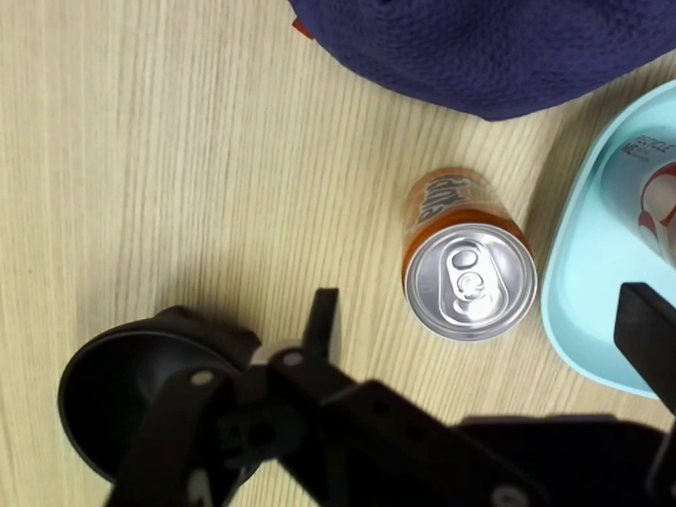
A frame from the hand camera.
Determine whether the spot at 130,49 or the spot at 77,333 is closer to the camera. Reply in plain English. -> The spot at 130,49, it seems.
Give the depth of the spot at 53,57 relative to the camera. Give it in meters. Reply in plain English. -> Its depth is about 0.318 metres.
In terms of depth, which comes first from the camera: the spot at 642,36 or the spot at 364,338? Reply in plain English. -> The spot at 642,36 is closest.
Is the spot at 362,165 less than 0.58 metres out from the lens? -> yep
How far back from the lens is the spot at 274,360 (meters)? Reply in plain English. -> The camera is 0.117 metres from the spot at 274,360.
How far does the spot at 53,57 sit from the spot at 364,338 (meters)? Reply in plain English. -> Around 0.254 metres.
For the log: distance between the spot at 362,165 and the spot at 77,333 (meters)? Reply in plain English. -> Somewhere around 0.238 metres.
